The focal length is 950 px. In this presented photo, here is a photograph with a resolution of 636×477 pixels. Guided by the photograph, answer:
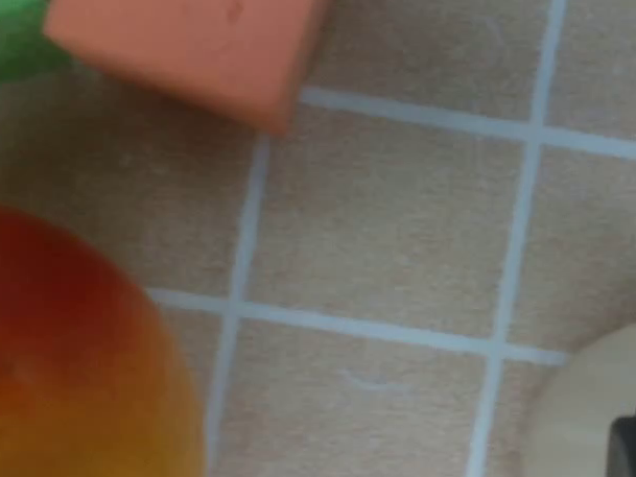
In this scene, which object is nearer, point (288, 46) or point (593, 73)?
point (288, 46)

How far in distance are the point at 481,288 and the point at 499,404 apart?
0.022 m

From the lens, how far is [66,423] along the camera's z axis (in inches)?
4.23

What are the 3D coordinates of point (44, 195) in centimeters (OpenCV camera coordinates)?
(-5.0, -0.8, 17.6)

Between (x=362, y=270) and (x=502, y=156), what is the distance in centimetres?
3.4

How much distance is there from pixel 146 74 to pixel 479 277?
72 mm

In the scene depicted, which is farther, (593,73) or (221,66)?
(593,73)

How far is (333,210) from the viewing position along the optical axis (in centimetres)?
17.6

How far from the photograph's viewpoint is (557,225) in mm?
175

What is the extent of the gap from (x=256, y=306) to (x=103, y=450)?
6.6 cm

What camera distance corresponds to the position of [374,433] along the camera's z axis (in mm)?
174

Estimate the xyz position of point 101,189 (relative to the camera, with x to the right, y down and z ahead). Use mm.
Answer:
(-39, -9, 176)

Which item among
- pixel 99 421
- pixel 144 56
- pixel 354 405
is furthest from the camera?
pixel 354 405

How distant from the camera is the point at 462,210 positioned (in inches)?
6.91

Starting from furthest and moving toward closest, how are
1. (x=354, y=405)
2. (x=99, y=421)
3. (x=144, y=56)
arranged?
(x=354, y=405) > (x=144, y=56) > (x=99, y=421)

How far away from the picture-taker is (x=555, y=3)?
0.581 ft

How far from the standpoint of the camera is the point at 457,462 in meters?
0.173

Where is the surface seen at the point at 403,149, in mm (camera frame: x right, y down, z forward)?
(16, -17, 176)

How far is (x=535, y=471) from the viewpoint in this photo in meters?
0.164

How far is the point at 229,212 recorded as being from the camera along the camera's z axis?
17.6cm

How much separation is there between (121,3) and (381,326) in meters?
0.073

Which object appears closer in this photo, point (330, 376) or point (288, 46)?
point (288, 46)
